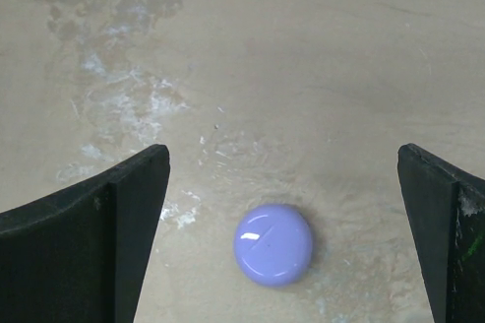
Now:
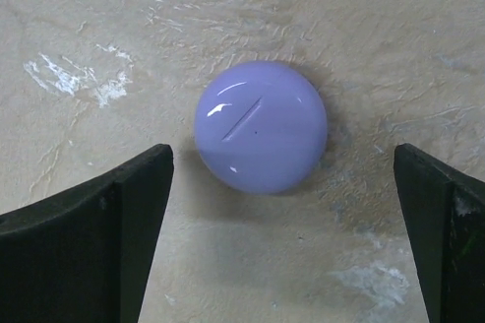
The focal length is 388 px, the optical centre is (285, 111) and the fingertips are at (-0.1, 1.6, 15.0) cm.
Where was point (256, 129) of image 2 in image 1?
[269, 243]
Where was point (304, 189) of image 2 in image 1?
[300, 288]
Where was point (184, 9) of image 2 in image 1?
[233, 171]
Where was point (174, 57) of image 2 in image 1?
[225, 199]
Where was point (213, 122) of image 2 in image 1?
[245, 239]
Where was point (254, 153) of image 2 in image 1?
[267, 259]
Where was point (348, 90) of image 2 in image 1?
[327, 223]
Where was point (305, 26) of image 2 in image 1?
[302, 183]
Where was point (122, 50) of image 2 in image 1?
[195, 194]
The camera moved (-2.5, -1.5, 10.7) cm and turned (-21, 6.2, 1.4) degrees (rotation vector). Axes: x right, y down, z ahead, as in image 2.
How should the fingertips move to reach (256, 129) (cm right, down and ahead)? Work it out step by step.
Same point in image 1: (269, 243)
Lens distortion: small
Without the rotation = (269, 243) rotated by (21, -6.2, -1.4) degrees = (230, 97)
Parallax in y = 97 - 129 = -32 px
Pixels from centre = 97 - 111 = -14 px
Depth = (focal length · move down - pixels from centre · move ahead) / parallax = (388 · (-1.5) - (-14) · 10.7) / (-32) = (-582 - (-149.8)) / (-32) = -432.2 / (-32) = 13.5 cm
Right of the camera = (x - centre x) · depth / focal length = (256 - 285) · 13.5 / 388 = -1.0 cm
Down from the camera = (y - centre y) · depth / focal length = (129 - 111) · 13.5 / 388 = 0.6 cm
From the fingertips = (right, down, depth) - fingertips = (-1.0, 0.6, 13.5) - (-0.1, 1.6, 15.0) = (-0.9, -1.0, -1.5) cm
Between the fingers? maybe
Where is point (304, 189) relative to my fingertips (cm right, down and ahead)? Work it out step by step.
Same point in image 1: (300, 288)
Lens distortion: small
Without the rotation = (300, 288) rotated by (21, -6.2, -1.4) degrees = (260, 135)
Parallax in y = 135 - 189 = -54 px
Pixels from centre = 135 - 111 = 24 px
Depth = (focal length · move down - pixels from centre · move ahead) / parallax = (388 · (-1.5) - 24 · 10.7) / (-54) = (-582 - 256.8) / (-54) = -838.8 / (-54) = 15.5 cm
Right of the camera = (x - centre x) · depth / focal length = (304 - 285) · 15.5 / 388 = 0.8 cm
Down from the camera = (y - centre y) · depth / focal length = (189 - 111) · 15.5 / 388 = 3.1 cm
From the fingertips = (right, down, depth) - fingertips = (0.8, 3.1, 15.5) - (-0.1, 1.6, 15.0) = (0.9, 1.5, 0.5) cm
Between the fingers? maybe
